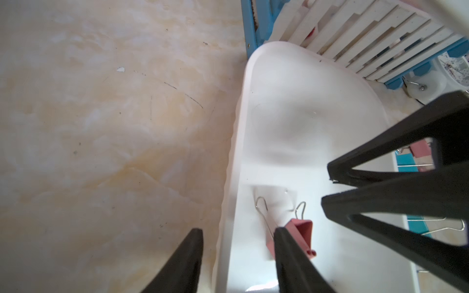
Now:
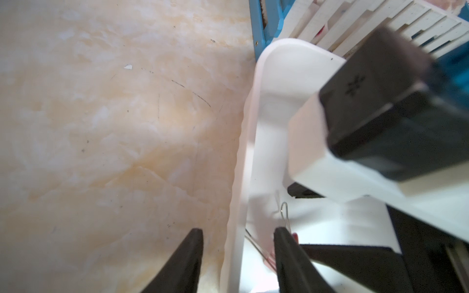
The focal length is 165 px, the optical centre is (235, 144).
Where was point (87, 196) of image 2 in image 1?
[79, 197]
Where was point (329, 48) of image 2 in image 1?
[319, 50]
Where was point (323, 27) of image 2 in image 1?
[313, 30]
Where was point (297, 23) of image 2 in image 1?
[287, 26]
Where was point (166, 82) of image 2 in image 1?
[159, 85]
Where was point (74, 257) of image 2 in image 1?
[66, 258]
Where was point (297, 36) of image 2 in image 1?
[287, 39]
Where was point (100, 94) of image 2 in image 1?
[92, 96]
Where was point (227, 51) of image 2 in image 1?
[219, 54]
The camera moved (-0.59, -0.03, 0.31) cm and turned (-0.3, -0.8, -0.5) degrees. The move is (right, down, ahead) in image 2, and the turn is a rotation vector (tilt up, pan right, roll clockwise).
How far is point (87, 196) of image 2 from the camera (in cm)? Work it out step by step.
Match in image 1: (79, 197)
Lens distortion: small
Without the rotation = (79, 197) rotated by (0.3, 0.8, 0.5) degrees = (83, 194)
Parallax in x = 83 − 87 = -4 px, too small to triangulate
Estimated depth ≈ 12.7 cm
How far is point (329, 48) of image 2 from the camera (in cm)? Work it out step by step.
Match in image 1: (319, 50)
Lens distortion: small, but non-square pixels can throw off triangulation
Estimated depth ≈ 22.5 cm
